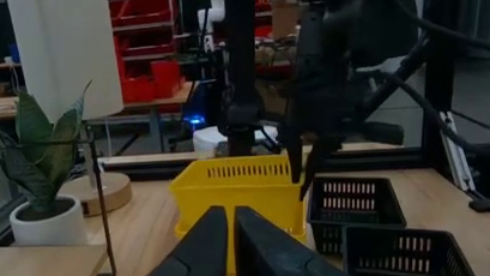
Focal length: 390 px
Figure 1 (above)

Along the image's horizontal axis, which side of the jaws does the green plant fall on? left
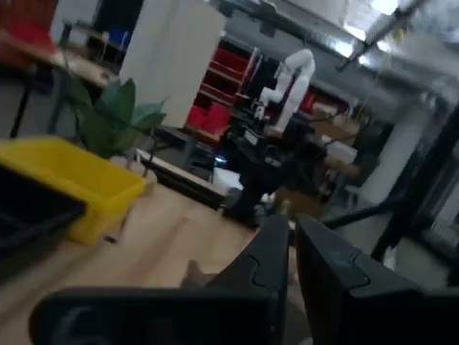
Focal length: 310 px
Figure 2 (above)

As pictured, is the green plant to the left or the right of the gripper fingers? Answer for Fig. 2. left
